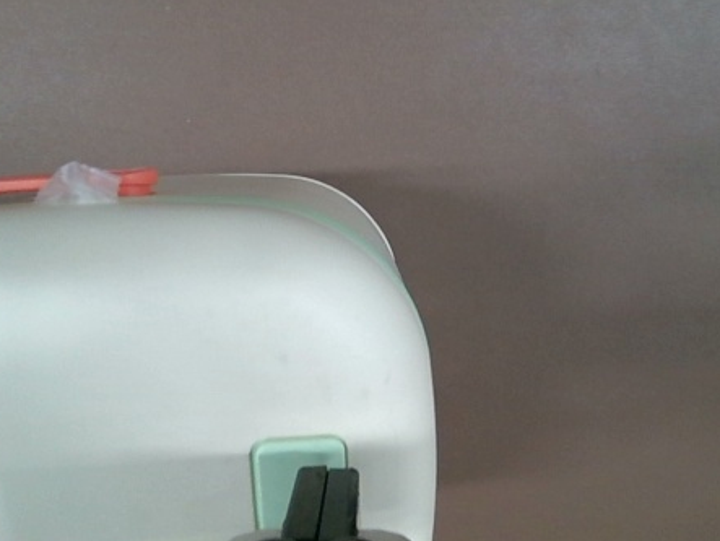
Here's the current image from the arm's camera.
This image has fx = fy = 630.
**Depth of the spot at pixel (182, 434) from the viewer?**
About 6.4 inches

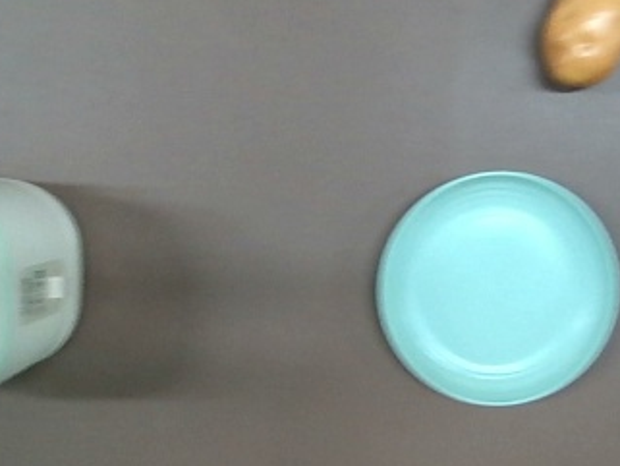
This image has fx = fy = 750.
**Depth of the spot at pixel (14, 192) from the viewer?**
About 24.1 inches

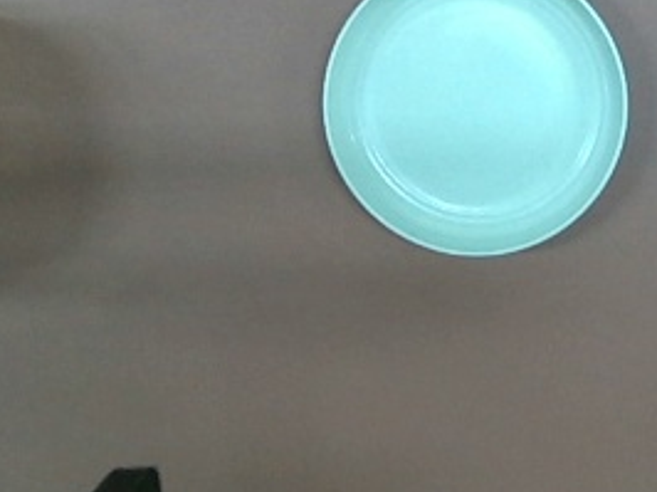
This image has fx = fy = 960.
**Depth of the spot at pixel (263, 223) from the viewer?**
About 27.1 inches

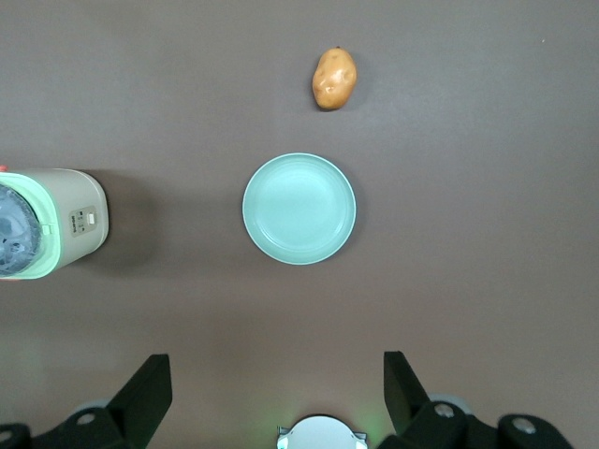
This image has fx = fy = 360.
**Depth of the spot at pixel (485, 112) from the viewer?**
About 23.6 inches

